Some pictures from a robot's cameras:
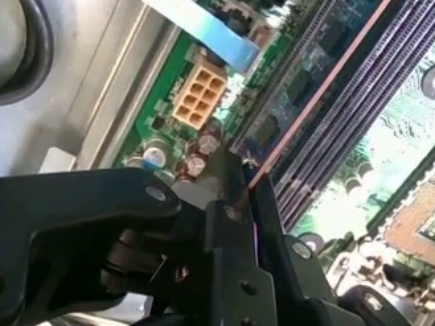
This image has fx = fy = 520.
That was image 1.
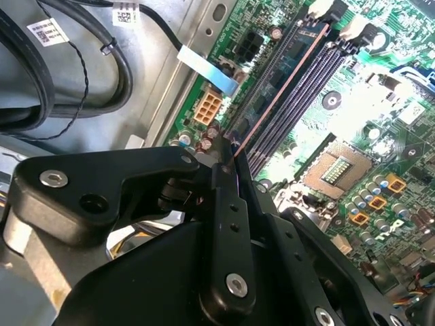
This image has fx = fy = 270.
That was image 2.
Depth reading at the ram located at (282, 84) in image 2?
15.6 centimeters
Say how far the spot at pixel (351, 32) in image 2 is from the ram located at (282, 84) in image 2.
4.2 centimeters
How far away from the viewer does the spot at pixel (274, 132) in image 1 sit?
17.1 centimeters
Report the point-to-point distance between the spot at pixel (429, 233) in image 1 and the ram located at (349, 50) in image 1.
8.1 centimeters
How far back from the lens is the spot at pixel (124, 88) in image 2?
17.0 centimeters
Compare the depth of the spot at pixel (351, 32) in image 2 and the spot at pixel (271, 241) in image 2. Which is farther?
the spot at pixel (351, 32) in image 2
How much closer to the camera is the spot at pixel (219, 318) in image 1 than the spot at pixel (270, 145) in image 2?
9.8 centimeters
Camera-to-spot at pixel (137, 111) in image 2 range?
18.3 centimeters
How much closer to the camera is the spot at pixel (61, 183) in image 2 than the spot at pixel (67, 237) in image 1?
2.1 centimeters
